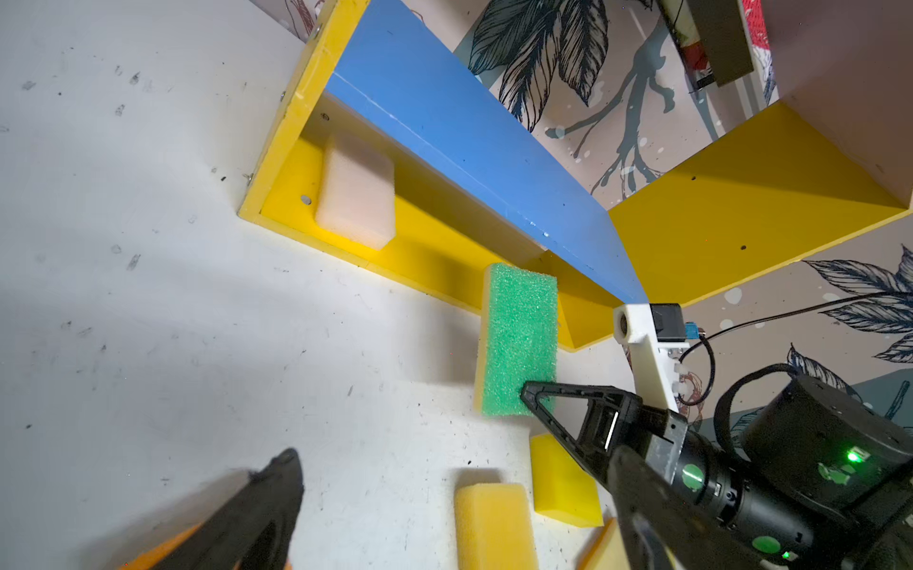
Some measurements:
- to point at the pale sponge @ (356, 214) how must the gripper move in left right and up down
Give it in mm. Roughly is fine. Don't use digits.
- Left: eighty-eight millimetres; up: two millimetres
- In the photo, does the green sponge @ (518, 339) appear to the left of the hand?
- No
